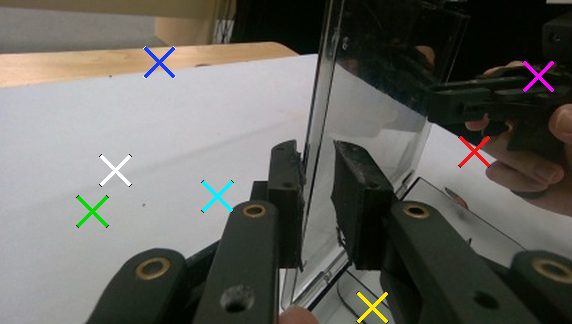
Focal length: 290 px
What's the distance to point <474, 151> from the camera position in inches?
about 18.2 inches
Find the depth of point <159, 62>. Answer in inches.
about 15.8 inches
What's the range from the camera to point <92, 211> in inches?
about 7.2 inches
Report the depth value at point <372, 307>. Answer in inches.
about 7.5 inches
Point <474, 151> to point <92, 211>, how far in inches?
about 20.0 inches
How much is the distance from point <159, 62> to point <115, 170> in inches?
about 9.6 inches
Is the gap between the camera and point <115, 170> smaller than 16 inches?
yes
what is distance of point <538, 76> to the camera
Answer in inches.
about 8.9 inches
